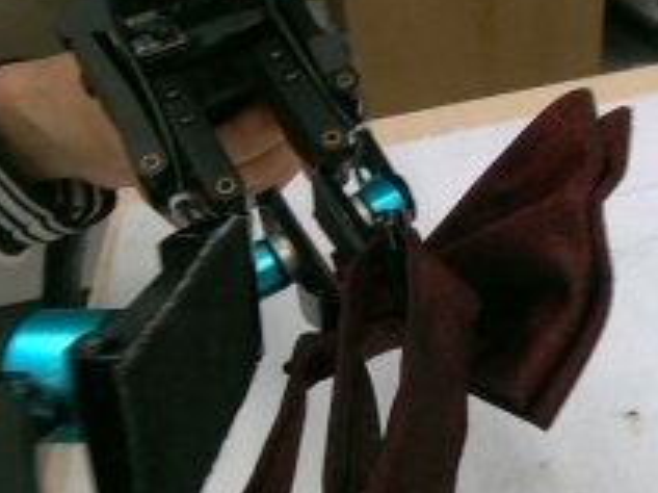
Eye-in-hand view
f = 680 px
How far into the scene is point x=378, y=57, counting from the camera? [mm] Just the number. 1999
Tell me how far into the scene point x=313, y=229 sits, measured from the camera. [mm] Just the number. 460
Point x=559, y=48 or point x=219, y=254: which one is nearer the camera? point x=219, y=254
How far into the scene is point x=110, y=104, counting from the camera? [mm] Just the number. 208
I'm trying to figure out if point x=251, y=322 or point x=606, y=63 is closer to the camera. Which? point x=251, y=322
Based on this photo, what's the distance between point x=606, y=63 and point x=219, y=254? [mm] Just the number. 2326
